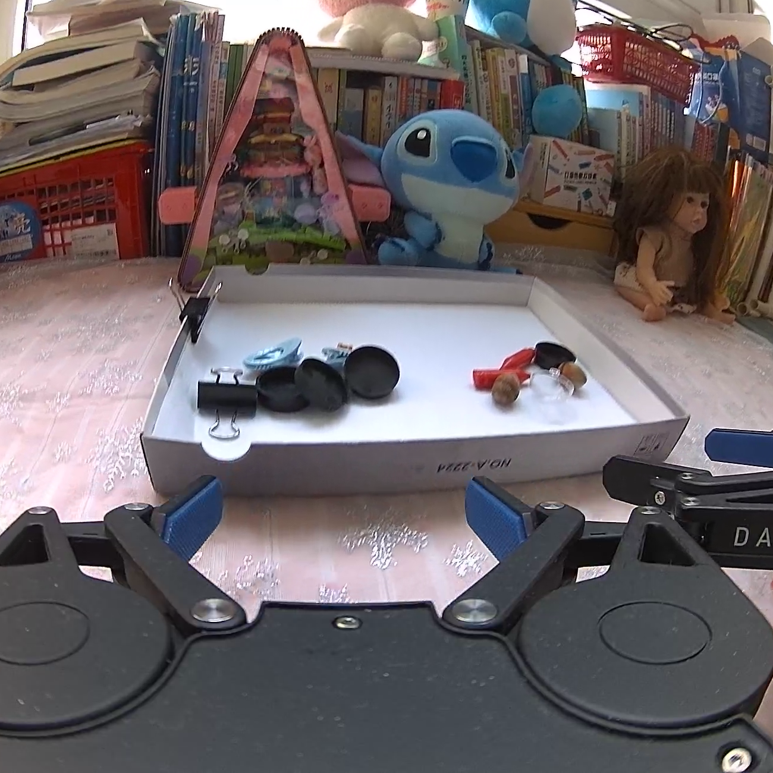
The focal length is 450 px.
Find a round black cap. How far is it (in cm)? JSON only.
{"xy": [371, 371], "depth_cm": 26.4}
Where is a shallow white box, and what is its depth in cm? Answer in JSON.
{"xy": [440, 439], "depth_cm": 18.5}
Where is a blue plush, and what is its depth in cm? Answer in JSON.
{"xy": [446, 167], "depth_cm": 37.5}
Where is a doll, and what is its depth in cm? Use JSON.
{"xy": [671, 207], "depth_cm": 42.5}
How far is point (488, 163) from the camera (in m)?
0.373
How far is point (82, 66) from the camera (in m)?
0.316
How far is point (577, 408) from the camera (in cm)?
27.2
